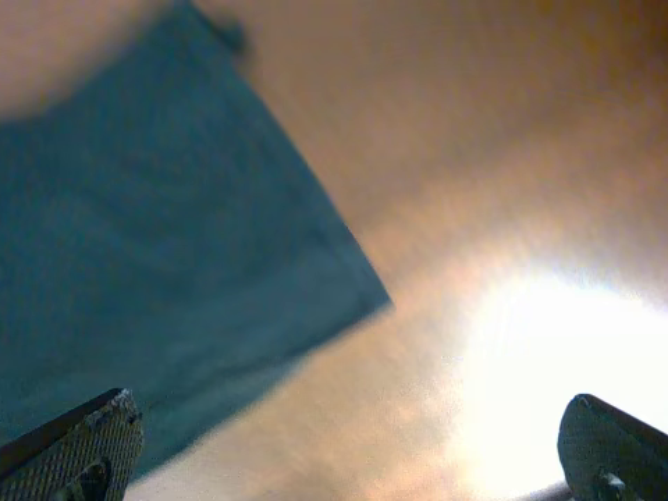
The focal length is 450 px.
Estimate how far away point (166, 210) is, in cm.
41.9
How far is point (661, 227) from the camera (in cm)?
42.9
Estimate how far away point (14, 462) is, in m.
0.062
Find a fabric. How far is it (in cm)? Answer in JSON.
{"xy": [137, 258], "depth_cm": 41.9}
